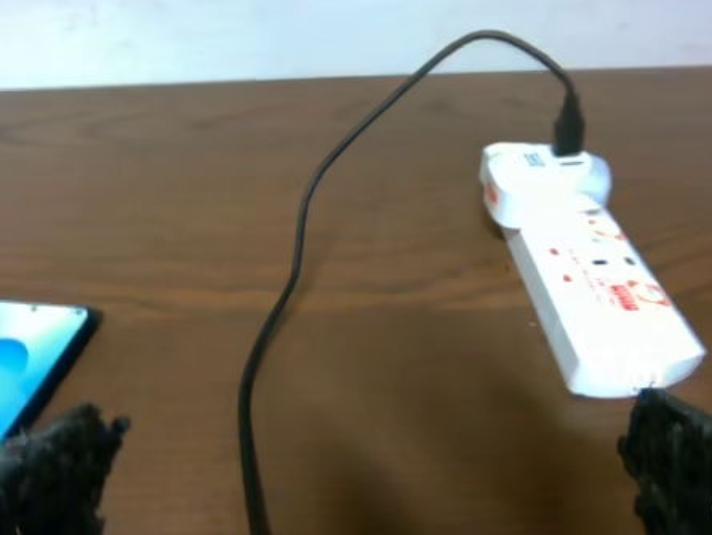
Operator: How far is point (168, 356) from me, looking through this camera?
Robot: about 27.9 centimeters
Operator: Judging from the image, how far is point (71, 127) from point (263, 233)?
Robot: about 27.1 centimeters
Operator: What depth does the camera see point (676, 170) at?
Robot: about 40.3 centimeters
